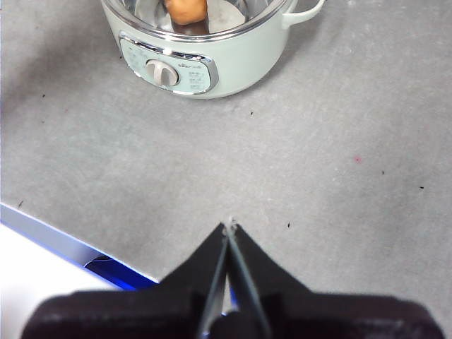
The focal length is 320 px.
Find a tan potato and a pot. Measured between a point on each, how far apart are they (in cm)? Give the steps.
Tan potato: pixel (187, 10), depth: about 40.3 cm
Pot: pixel (233, 70), depth: about 38.4 cm
Gap in the image plane: about 9.9 cm
Depth gap = 40.3 - 38.4 = 1.9 cm
Straight-line distance = sqrt(gap in the image plane^2 + depth gap^2) = sqrt(9.9^2 + 1.9^2) = 10.1 cm
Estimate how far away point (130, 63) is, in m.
0.393
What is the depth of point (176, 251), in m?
0.400
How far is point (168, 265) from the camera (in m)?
0.394
